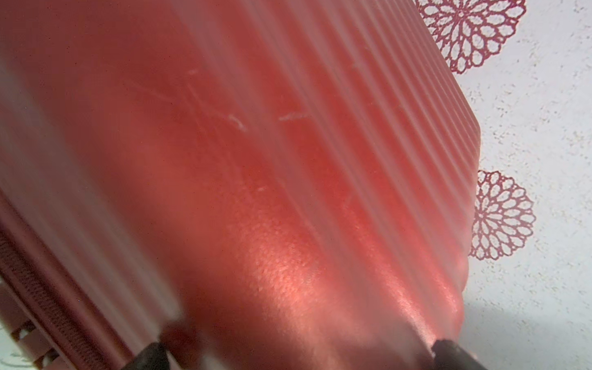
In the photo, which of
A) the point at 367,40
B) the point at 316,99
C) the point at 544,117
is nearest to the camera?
the point at 316,99

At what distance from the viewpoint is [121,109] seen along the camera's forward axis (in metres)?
0.074

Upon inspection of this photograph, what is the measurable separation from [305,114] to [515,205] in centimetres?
58.9

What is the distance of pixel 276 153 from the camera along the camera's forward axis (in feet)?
0.285

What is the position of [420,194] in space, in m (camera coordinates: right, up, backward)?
(0.063, -0.005, -0.137)

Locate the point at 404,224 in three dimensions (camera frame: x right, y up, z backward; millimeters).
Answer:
(48, -17, -118)

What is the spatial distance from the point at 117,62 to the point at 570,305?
2.307 feet

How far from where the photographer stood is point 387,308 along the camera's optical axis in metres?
0.094

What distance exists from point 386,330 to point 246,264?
0.053 metres

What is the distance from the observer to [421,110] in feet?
0.588

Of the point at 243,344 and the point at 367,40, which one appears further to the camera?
the point at 367,40

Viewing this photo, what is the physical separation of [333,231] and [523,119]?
1.897 ft

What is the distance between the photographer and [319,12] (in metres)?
0.128

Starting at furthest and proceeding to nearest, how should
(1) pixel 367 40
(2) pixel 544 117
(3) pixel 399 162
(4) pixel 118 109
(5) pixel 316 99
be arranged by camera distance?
1. (2) pixel 544 117
2. (1) pixel 367 40
3. (3) pixel 399 162
4. (5) pixel 316 99
5. (4) pixel 118 109

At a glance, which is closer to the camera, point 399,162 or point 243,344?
point 243,344

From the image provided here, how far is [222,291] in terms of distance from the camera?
0.255ft

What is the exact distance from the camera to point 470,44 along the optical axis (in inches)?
21.03

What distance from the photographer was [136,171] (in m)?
0.075

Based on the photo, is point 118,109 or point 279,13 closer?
point 118,109

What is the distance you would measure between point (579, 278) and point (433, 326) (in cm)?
57.1

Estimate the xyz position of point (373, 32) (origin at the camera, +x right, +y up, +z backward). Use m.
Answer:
(0.047, 0.084, -0.166)

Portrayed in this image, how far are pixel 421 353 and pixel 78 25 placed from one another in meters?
0.138

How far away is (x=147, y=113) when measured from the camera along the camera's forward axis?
0.075 m
